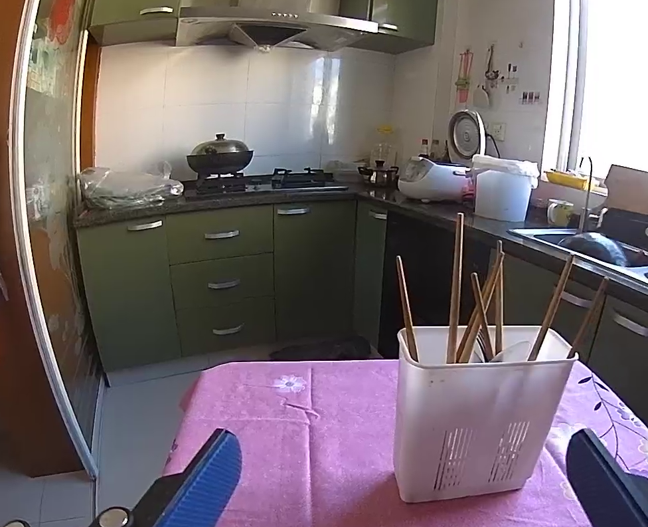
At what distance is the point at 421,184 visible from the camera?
155.1cm

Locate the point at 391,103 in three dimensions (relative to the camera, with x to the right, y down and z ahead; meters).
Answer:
(0.377, -1.002, 2.382)

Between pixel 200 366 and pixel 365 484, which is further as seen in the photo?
pixel 200 366

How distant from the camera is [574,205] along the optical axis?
51.04 inches

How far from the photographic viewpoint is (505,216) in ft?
4.303

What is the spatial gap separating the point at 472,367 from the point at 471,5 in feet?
7.116

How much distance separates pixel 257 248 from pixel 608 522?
5.773ft

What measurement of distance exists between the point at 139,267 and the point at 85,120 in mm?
873

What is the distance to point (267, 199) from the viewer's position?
5.683 feet

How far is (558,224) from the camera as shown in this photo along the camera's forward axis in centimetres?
130.0

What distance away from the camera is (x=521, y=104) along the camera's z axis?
1568mm

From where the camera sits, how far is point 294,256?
1.859 metres

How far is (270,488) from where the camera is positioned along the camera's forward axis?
34.4 centimetres

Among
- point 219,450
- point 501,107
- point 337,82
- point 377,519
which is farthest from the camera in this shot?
point 337,82

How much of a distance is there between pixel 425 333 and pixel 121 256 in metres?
1.547

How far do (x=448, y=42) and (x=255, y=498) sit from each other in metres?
2.237

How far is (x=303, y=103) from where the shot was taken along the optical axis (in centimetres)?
221.5

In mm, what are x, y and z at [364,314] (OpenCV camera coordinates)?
(195, 241, 1942)

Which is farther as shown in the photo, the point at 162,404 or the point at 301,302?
the point at 301,302

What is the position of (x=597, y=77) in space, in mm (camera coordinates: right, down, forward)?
(1082, -842, 1309)

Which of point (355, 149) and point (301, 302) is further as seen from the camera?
point (355, 149)

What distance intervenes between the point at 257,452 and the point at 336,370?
7.47 inches

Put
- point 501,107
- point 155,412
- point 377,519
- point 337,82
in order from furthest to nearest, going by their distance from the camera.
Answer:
point 337,82
point 501,107
point 155,412
point 377,519
